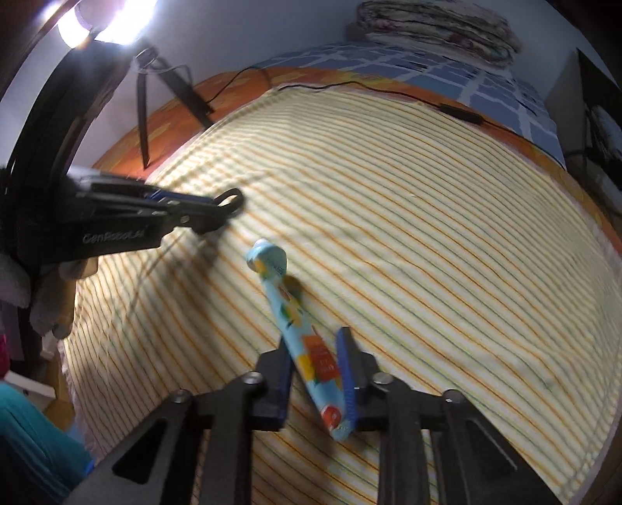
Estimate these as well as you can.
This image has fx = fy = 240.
**If I'm looking through this camera, how far away is pixel 370,141? I need it in millimeters.**
194 mm

**Using depth, how far is pixel 425,206 from pixel 372,413? I need it in millimeters.**
145 mm

**What's the camera depth reading for pixel 425,206? I need it in millimeters.**
156 mm

**Tell me the distance from the viewpoint to pixel 372,413. I need it in millimeters.**
62 mm

**Straight-line distance, pixel 477,140 to pixel 268,262? I need it in millimeters.**
245 mm

